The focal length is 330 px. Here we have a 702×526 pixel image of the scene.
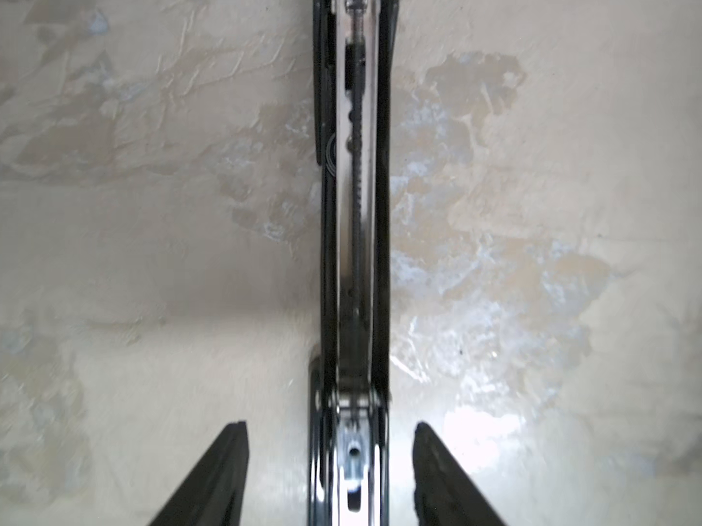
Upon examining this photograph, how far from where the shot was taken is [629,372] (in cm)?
14.8

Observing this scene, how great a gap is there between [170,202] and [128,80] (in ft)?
0.16

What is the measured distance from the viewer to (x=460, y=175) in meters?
0.14

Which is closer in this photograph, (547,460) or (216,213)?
(216,213)

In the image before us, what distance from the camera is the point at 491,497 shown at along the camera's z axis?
14.9 cm

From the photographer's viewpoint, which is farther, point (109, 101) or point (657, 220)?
point (657, 220)

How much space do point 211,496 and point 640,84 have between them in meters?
0.19

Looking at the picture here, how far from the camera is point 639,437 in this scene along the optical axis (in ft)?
0.50

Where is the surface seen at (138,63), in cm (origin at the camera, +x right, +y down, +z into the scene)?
(-8.4, -7.4, 12.1)

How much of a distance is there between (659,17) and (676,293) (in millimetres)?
102

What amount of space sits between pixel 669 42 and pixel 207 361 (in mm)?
220

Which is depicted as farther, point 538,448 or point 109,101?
point 538,448

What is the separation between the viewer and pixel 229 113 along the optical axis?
4.95 inches

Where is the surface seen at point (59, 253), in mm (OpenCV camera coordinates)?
(-121, -4, 126)

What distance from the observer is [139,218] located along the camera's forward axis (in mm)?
127

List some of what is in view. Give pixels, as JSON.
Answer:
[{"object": "black stapler", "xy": [355, 201]}]

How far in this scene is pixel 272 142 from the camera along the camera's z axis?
0.420 ft

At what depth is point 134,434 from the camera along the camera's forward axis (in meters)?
0.14
